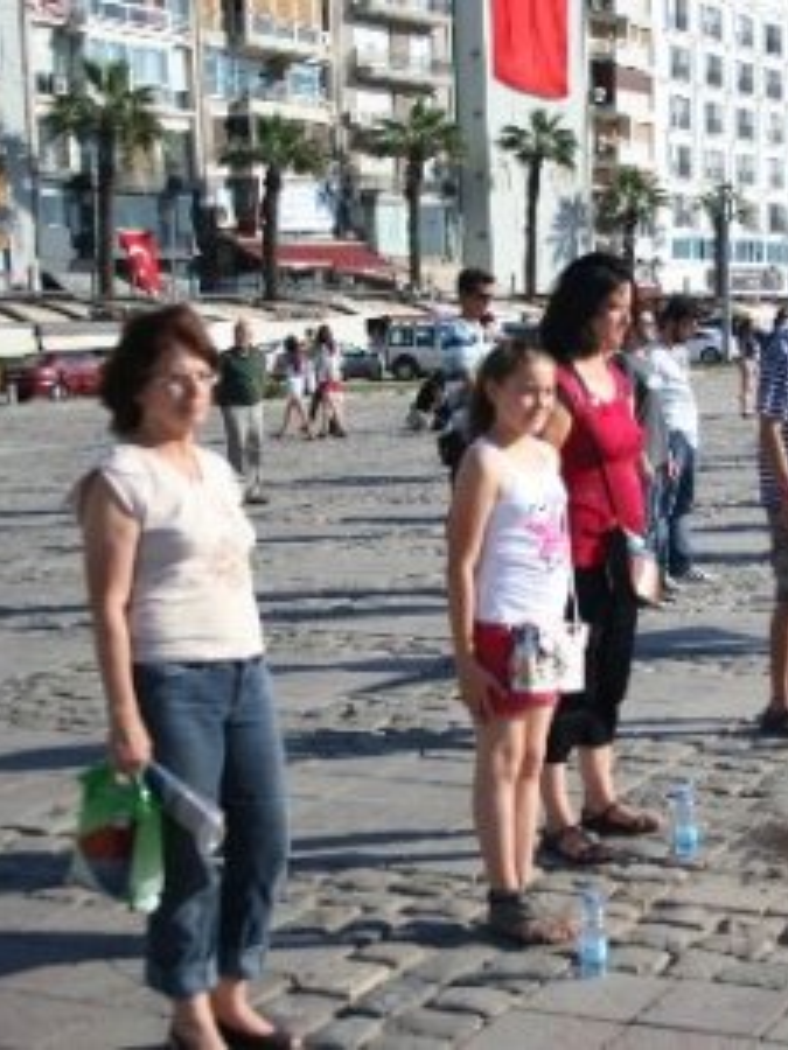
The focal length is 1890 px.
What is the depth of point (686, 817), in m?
5.81
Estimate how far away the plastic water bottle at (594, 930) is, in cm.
483.2
